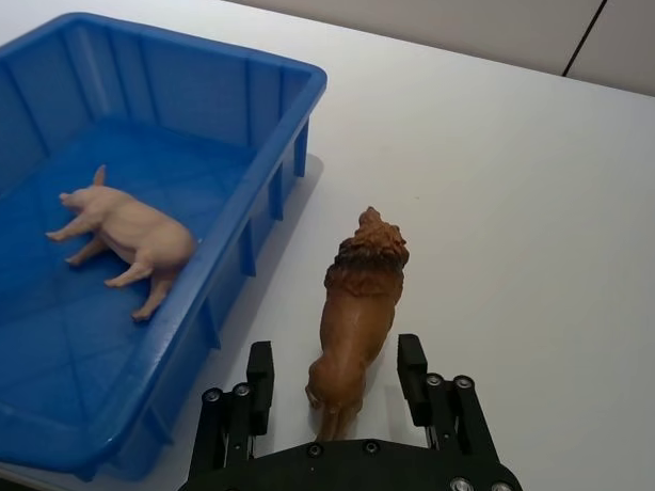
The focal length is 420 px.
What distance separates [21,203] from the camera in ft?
0.813

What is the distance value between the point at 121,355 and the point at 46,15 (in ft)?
1.342

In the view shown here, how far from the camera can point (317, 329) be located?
0.223 meters

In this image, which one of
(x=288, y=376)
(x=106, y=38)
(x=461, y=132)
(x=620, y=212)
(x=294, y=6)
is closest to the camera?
(x=288, y=376)

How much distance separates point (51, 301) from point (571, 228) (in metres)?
0.327

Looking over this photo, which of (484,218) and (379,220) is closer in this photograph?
(379,220)

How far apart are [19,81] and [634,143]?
1.580ft

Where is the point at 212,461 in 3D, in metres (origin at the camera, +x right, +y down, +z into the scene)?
(-0.034, 0.063, 0.122)

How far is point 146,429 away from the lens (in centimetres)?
15.4

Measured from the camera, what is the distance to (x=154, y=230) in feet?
0.692

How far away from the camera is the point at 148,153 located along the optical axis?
295mm

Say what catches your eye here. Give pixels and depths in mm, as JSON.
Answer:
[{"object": "pink doll", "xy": [134, 235], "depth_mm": 209}, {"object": "box", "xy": [198, 44], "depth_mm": 266}, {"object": "brown doll", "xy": [357, 299], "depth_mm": 172}, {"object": "table", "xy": [496, 203], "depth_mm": 307}]

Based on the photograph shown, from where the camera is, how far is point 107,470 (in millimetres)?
160

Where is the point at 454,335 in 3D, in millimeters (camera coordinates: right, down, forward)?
(70, 49, 230)

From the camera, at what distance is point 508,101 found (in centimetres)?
41.0

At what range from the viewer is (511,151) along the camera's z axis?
0.354 m

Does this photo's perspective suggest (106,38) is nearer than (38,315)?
No

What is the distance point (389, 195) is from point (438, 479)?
21.9cm
